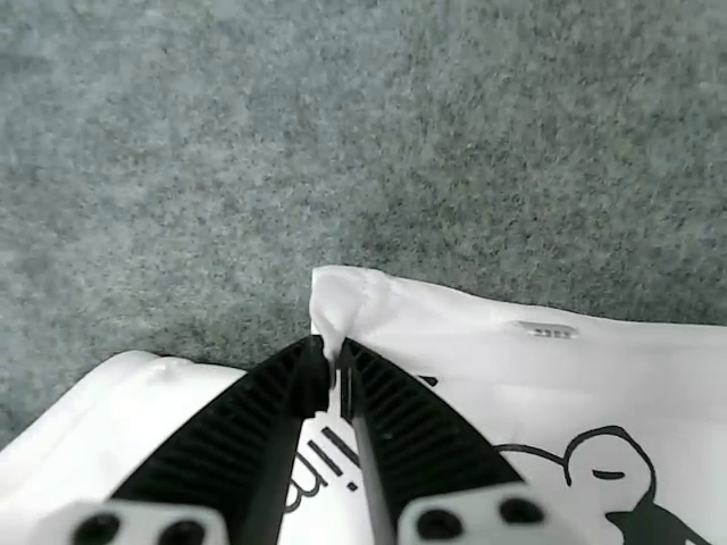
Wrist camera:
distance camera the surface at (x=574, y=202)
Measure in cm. ~14.8 centimeters.
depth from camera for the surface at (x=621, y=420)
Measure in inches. ~5.6 inches.
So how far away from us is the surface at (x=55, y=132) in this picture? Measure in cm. ~15.1 centimeters.
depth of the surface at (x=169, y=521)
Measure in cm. ~7.2 centimeters.
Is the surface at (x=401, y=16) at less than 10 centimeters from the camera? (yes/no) No.
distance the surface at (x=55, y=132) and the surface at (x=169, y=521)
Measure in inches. ~4.9 inches.
